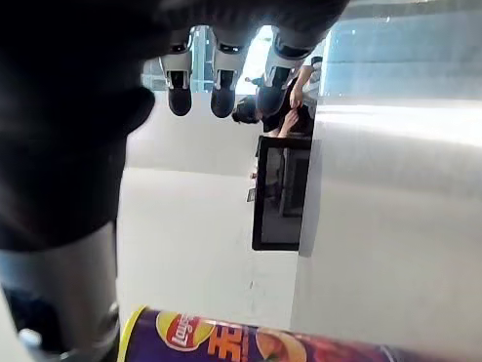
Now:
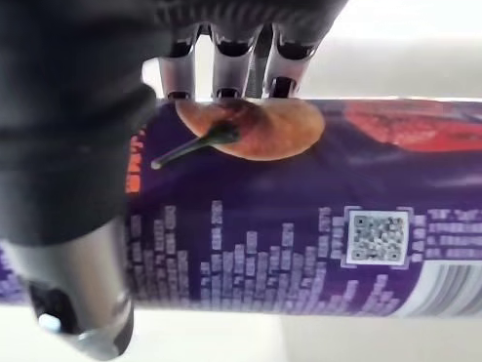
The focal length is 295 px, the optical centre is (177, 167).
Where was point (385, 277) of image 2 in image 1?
out of view
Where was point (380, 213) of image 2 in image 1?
out of view
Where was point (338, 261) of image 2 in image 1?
out of view
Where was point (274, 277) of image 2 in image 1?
out of view
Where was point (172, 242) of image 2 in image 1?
out of view
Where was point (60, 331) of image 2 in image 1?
on the gripper
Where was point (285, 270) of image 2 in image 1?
out of view
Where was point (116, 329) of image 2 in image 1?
on the gripper
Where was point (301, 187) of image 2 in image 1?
out of view
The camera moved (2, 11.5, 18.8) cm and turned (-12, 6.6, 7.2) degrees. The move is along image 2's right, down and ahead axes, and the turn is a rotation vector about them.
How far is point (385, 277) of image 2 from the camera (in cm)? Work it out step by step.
Match in image 1: out of view, so can't triangulate
Estimated depth ≈ 8.2 cm
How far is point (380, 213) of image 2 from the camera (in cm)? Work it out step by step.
Match in image 1: out of view, so can't triangulate
Estimated depth ≈ 8.0 cm
